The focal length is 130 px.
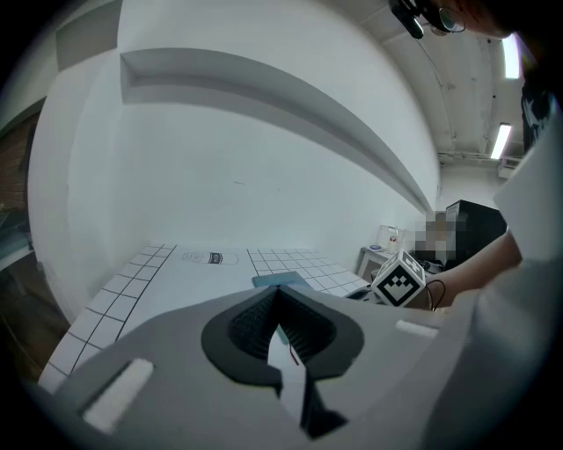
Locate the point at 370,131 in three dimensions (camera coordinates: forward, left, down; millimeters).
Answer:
(577, -514, -522)

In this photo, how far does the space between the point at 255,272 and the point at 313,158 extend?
59.5 centimetres

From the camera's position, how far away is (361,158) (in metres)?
0.785

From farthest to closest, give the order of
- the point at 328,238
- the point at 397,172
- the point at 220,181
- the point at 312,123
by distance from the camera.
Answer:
the point at 397,172 → the point at 328,238 → the point at 312,123 → the point at 220,181

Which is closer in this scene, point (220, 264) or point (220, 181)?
point (220, 264)

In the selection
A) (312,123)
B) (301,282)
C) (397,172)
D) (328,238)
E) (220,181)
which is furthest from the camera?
(397,172)

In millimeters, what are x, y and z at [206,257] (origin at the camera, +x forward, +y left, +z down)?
(429, 263, 124)

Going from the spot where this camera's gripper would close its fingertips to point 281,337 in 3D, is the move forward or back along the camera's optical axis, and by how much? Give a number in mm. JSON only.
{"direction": "forward", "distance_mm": 87}

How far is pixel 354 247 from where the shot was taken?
949 millimetres

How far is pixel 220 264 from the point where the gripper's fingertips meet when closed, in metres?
0.373

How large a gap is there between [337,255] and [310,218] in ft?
1.255

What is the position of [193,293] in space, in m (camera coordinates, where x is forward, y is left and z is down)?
(0.259, 0.203, 0.165)

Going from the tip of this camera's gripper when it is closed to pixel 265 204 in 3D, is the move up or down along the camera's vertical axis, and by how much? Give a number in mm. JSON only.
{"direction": "up", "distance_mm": 137}

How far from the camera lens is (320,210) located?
717 millimetres

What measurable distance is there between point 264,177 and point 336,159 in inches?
17.83

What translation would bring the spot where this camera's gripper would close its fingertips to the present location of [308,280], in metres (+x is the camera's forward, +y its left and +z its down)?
(0.301, -0.085, 0.137)

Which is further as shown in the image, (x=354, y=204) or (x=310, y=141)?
(x=354, y=204)

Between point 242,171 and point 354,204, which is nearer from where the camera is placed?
point 242,171

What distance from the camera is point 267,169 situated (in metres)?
0.549

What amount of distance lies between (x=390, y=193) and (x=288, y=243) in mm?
1169

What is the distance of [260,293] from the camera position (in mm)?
84

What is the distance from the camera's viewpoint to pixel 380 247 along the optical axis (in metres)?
0.966

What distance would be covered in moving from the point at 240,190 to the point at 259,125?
29.6 cm

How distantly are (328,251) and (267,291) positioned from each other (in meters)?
0.812

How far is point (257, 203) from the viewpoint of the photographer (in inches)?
22.19

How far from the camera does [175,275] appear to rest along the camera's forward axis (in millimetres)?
296

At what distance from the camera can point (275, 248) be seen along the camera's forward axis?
2.138ft
